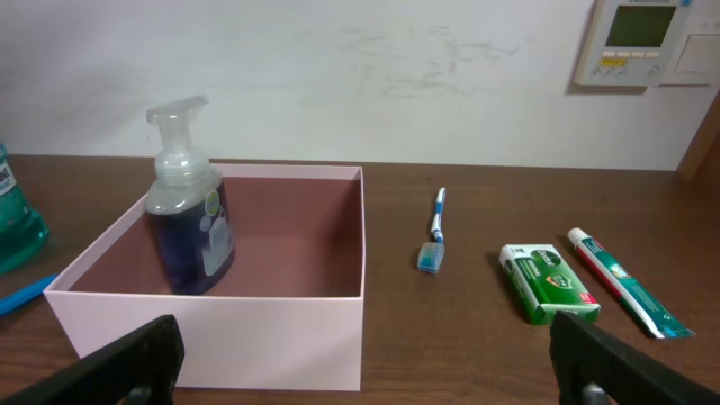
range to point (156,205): 29.5 cm
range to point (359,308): 21.2 cm
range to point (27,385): 26.0 cm
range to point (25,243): 38.3 cm
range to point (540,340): 30.3 cm
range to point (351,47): 54.2 cm
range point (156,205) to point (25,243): 21.3 cm
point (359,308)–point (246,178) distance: 22.3 cm
